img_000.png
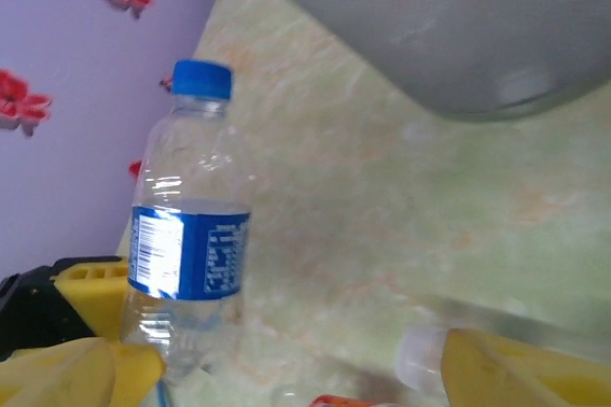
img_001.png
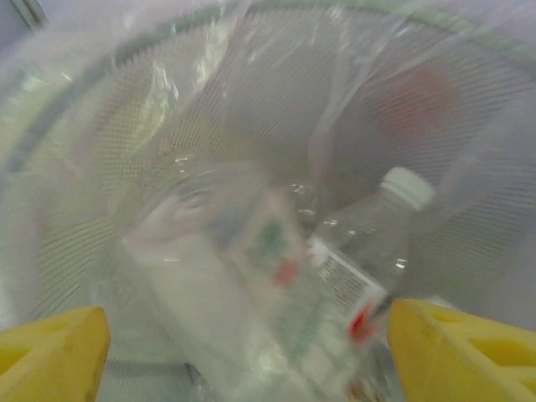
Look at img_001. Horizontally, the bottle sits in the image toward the right.
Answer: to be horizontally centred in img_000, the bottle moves right.
